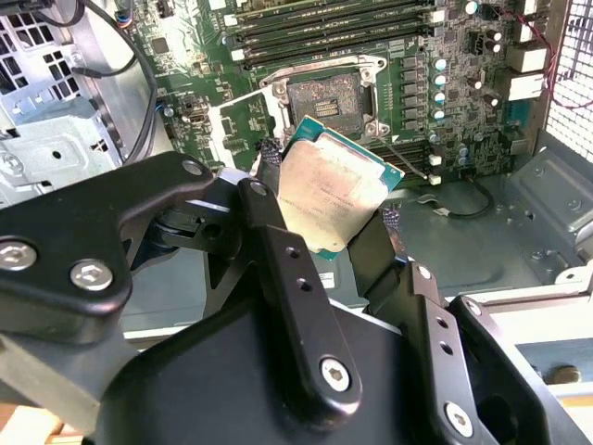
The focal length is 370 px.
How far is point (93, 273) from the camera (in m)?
0.062
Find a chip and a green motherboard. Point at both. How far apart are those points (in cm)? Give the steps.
Chip: at (330, 99), depth: about 30.5 cm
Green motherboard: at (400, 74), depth: about 29.4 cm
Gap across the image: about 5.8 cm
Depth gap = 30.5 - 29.4 = 1.1 cm
Total distance = sqrt(gap across the image^2 + depth gap^2) = sqrt(5.8^2 + 1.1^2) = 5.9 cm
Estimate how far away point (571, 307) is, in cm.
22.8
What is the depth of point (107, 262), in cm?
6.5
